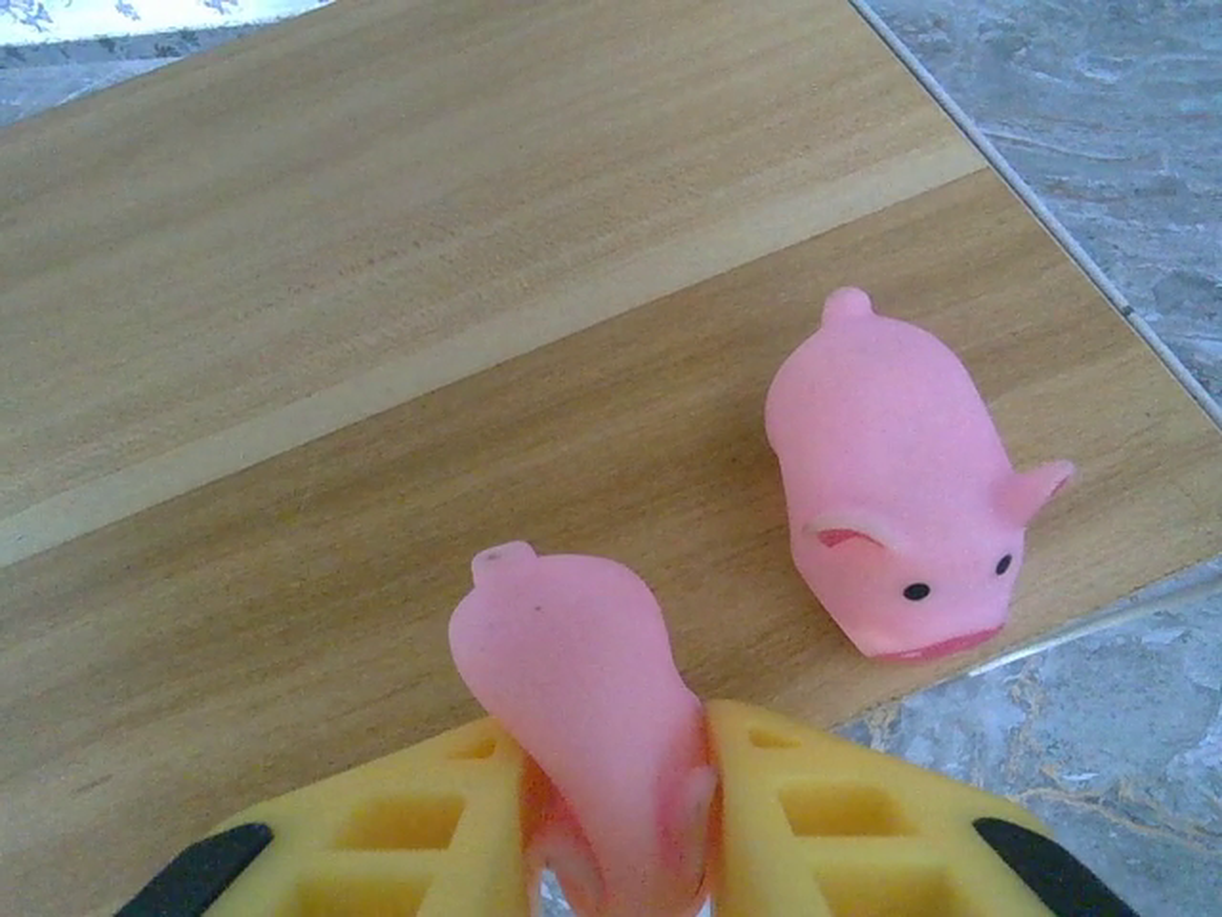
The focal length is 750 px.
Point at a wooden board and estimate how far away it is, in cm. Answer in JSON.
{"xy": [218, 648], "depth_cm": 12.1}
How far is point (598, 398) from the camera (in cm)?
13.1
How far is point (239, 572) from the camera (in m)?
0.126
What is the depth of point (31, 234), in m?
0.164
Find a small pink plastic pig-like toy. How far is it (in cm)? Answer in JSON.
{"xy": [909, 501], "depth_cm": 9.1}
